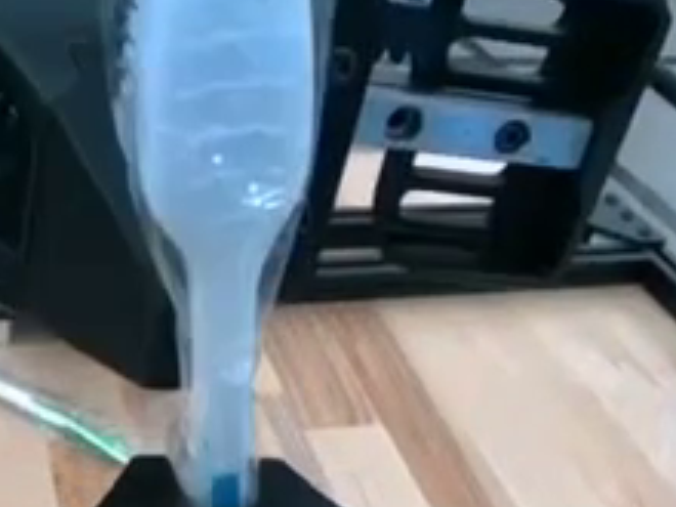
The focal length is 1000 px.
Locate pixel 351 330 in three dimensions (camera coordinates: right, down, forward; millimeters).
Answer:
(6, 45, 596)

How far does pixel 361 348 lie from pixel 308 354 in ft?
0.11

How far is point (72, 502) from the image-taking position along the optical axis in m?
0.44

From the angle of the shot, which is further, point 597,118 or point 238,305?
point 597,118

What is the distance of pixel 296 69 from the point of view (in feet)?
0.30

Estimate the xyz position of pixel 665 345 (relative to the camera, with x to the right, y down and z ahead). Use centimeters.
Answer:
(19.0, 5.7, 65.2)

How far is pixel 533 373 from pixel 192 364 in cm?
52.3

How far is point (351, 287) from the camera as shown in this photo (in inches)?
24.43

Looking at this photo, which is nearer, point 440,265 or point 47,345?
point 440,265

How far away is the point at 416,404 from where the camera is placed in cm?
55.2

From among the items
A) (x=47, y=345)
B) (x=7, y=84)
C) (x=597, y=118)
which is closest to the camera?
(x=7, y=84)

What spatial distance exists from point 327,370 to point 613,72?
1.269 feet

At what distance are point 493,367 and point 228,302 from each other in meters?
0.51

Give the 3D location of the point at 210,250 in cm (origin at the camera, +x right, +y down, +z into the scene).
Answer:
(-1.2, 0.0, 9.3)

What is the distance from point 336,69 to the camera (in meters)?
0.16

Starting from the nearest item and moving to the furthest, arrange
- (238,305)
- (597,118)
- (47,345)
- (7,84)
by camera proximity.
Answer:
(238,305), (7,84), (597,118), (47,345)

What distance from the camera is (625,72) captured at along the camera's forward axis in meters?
0.19

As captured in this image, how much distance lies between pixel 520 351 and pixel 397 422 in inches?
4.38

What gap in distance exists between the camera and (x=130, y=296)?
11.2 centimetres

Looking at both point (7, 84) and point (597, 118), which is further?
point (597, 118)

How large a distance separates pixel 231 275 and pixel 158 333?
2.0 cm

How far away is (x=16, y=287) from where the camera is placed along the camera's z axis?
134 millimetres

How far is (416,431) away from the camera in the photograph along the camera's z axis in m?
0.53
